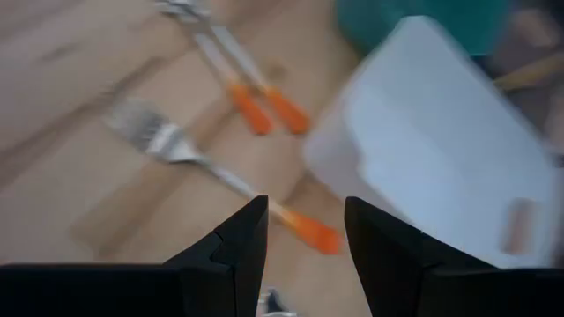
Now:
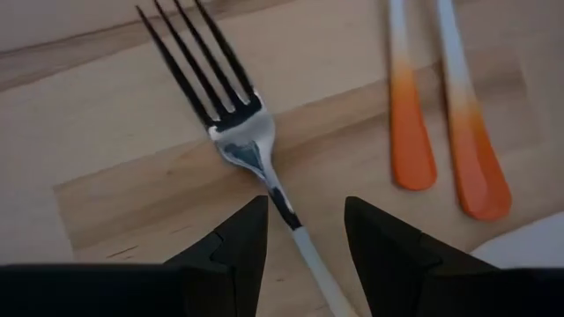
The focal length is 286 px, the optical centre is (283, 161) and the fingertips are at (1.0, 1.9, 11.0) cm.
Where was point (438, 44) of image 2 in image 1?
[238, 66]
